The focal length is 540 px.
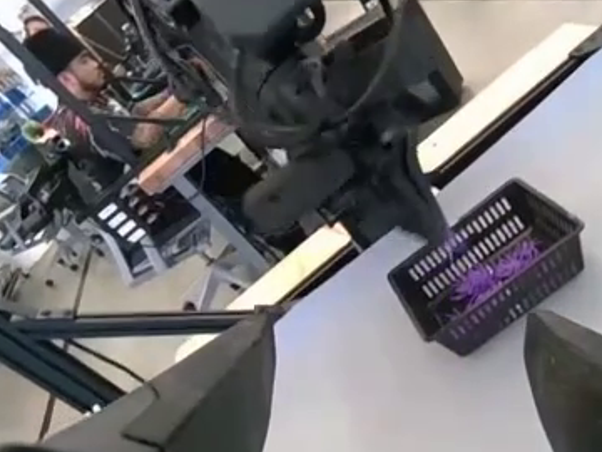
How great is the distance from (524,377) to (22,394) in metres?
3.549

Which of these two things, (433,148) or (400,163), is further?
(433,148)

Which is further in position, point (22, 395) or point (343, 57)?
point (22, 395)

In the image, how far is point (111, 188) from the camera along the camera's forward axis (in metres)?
1.907

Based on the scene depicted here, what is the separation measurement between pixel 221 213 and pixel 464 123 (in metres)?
1.354

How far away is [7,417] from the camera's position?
3.177 m

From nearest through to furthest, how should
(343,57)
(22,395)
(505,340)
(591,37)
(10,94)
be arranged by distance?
(343,57), (505,340), (591,37), (22,395), (10,94)

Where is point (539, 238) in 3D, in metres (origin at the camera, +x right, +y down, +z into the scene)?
(0.224, 0.012, 0.491)

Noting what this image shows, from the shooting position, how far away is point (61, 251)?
14.213ft

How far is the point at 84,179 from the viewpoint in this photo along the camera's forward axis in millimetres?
1876

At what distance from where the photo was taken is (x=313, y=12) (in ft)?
1.055

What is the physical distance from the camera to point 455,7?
3.625 m

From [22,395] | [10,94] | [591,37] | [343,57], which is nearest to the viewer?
[343,57]

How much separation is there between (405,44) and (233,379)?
0.304m

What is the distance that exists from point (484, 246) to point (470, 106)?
311mm

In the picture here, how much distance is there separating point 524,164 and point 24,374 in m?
0.571

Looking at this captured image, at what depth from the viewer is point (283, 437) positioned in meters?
0.529

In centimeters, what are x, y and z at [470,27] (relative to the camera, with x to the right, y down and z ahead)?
(102.5, -118.9, 323.6)

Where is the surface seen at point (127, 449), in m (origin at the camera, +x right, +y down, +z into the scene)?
(-0.018, 0.023, 0.057)

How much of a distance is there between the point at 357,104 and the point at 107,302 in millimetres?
3312

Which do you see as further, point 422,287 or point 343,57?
point 422,287

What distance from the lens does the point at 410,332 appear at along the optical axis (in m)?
0.518

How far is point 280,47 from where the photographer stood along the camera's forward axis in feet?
1.083
